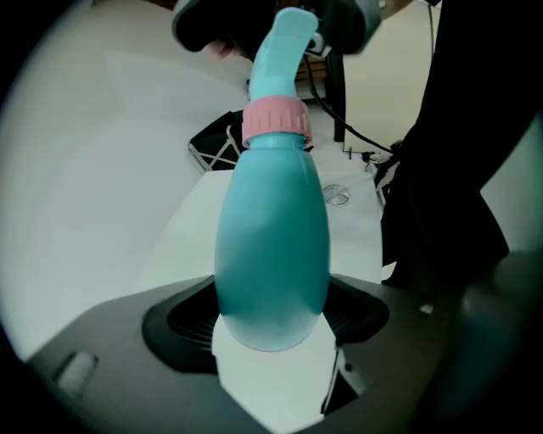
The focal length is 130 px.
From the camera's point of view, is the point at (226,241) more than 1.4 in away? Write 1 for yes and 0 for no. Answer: 1
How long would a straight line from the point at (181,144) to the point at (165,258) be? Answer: roughly 39.5 in
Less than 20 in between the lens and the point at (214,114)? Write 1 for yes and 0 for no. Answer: 0
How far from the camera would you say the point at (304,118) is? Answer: roughly 2.5 in
